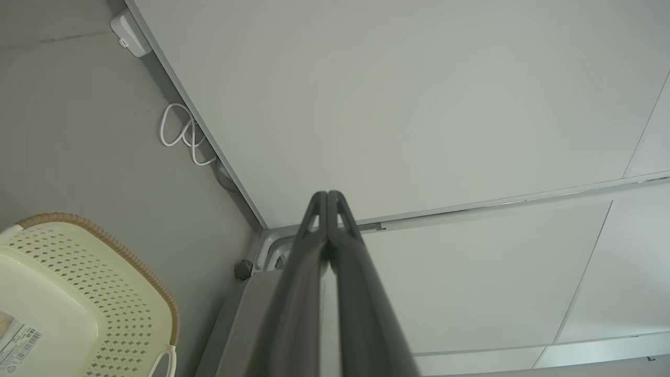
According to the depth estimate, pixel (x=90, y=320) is 40.1 centimetres from the camera.
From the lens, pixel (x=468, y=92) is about 61.8 centimetres away.
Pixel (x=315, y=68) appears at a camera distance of 60.9 centimetres.
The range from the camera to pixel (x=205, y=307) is 67.5 centimetres.
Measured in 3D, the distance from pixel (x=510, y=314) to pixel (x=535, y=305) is 11.3 centimetres.
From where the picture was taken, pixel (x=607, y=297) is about 102.4 centimetres away.
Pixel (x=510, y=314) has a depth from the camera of 113.2 centimetres.
